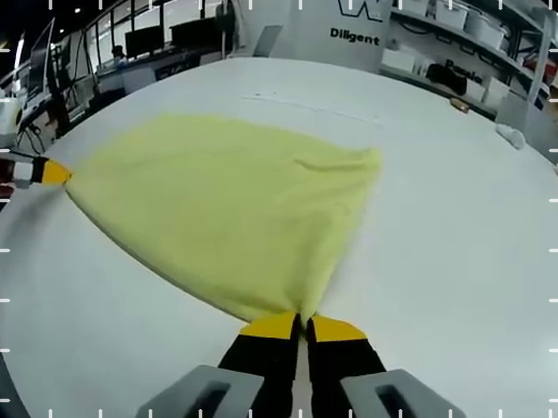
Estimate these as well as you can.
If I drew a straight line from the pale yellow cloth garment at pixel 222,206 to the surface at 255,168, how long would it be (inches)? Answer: 2.2
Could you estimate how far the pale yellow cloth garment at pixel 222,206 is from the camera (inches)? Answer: 6.8
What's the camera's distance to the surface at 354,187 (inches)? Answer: 7.7
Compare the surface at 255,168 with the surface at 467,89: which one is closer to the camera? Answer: surface at 255,168
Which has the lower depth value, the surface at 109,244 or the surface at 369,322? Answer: surface at 369,322
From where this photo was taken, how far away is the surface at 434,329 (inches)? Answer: 4.2
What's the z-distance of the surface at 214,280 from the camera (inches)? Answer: 5.1
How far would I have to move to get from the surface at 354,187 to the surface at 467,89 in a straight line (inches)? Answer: 81.4
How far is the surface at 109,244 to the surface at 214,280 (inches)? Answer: 4.3
